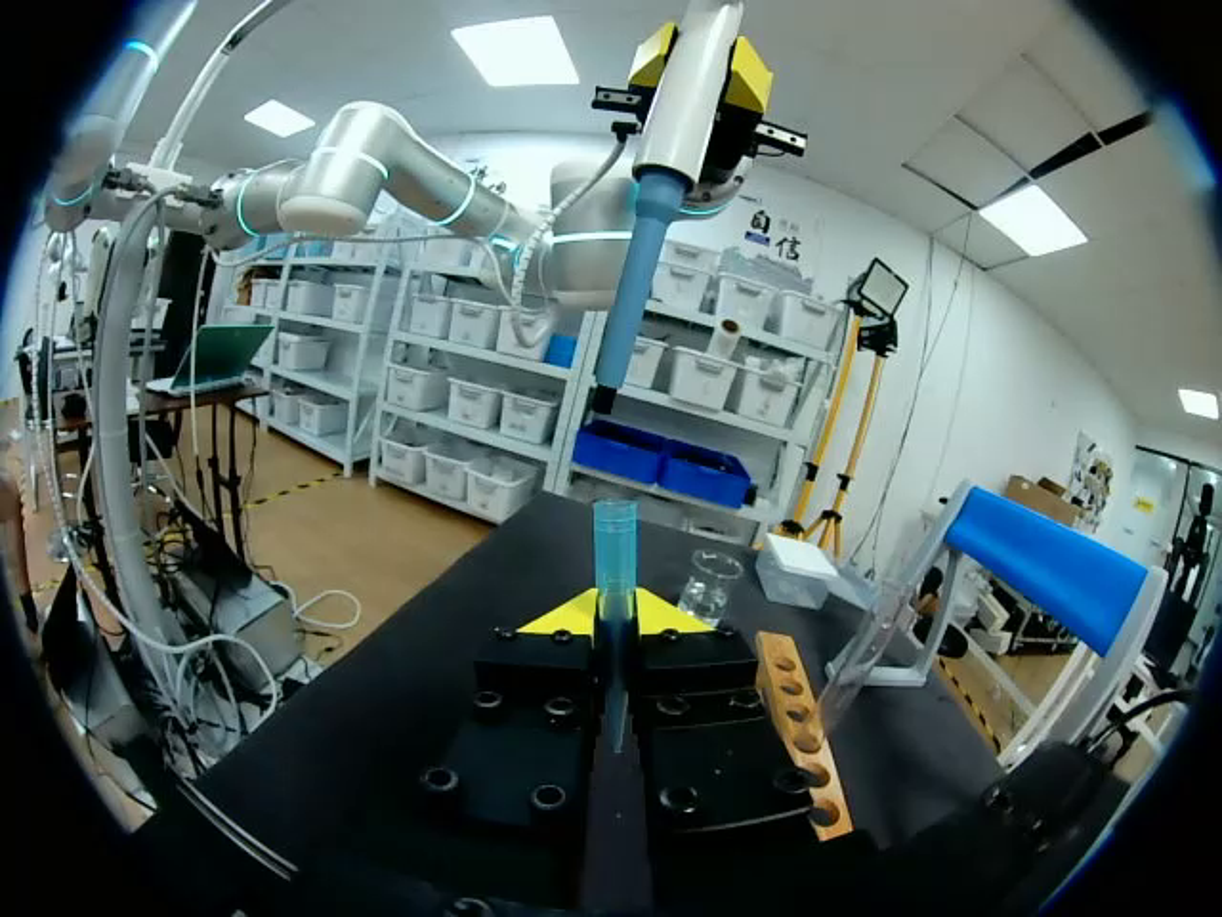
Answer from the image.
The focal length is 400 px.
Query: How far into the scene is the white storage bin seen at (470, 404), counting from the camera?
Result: 203.9 cm
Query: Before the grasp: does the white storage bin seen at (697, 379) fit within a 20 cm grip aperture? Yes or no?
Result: no
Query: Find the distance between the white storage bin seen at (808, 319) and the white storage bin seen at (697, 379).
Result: 63.4 cm
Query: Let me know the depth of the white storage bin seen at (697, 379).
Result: 175.4 cm
